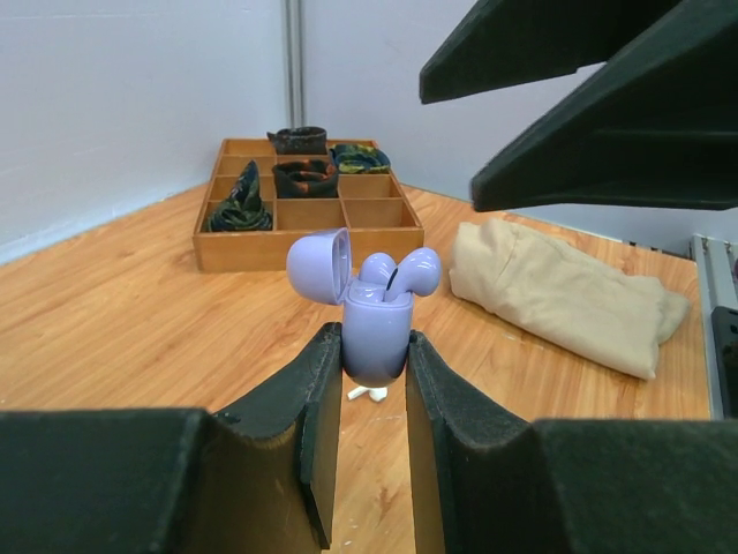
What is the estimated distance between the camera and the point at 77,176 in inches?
22.68

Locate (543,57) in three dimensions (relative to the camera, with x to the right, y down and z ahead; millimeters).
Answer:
(63, -84, 168)

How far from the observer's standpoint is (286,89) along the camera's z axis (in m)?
0.869

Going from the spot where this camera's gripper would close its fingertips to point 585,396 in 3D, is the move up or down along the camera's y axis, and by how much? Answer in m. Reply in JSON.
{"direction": "down", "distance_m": 0.082}

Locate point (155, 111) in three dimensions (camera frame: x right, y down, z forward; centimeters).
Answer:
(-31.8, -24.4, 64.2)

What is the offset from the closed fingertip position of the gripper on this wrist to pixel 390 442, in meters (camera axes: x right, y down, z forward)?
(0.012, 0.104, 0.191)

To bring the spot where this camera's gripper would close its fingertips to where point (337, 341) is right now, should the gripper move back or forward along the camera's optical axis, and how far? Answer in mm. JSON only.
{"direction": "back", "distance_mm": 21}

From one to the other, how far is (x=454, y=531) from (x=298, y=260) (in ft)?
0.276

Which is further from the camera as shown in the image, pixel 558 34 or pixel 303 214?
pixel 303 214

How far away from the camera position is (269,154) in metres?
0.755

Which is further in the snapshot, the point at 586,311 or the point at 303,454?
the point at 586,311

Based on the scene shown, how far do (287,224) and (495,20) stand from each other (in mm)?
466

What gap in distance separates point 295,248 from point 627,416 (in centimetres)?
36.4

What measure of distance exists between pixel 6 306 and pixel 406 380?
0.493 metres

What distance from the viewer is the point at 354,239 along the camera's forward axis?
1.709 ft

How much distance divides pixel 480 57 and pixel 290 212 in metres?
0.446

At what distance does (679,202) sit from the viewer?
5.08 inches

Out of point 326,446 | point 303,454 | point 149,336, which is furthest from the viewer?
point 149,336

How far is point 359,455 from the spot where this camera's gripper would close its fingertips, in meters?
0.211

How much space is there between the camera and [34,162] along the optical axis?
0.528 meters

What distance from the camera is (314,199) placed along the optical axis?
58.1 cm

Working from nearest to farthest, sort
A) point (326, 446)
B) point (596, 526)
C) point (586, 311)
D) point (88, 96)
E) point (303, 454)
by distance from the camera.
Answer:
point (596, 526)
point (303, 454)
point (326, 446)
point (586, 311)
point (88, 96)

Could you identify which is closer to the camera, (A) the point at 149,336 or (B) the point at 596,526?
(B) the point at 596,526

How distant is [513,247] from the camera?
0.483 metres

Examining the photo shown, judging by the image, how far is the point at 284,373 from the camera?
0.101m

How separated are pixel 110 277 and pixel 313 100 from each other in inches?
21.55

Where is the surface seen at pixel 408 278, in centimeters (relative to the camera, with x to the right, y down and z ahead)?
(1.0, -0.1, 13.3)
